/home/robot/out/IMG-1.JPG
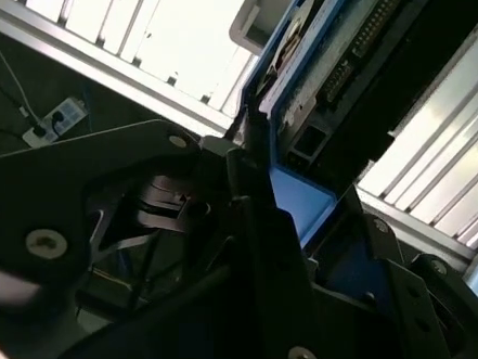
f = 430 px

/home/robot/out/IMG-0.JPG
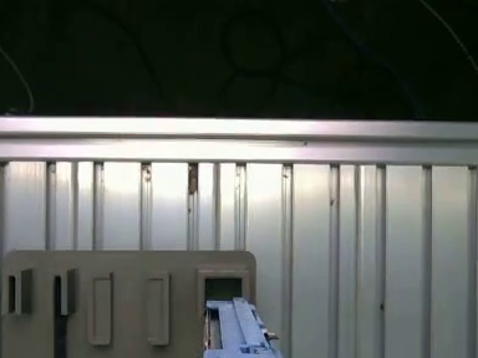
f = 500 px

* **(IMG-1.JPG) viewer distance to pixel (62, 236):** 7.1 cm
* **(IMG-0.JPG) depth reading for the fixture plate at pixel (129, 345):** 39.0 cm
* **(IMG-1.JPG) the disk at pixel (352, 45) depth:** 10.6 cm
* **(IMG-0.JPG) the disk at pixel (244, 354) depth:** 14.9 cm
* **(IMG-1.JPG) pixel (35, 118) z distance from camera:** 139.6 cm
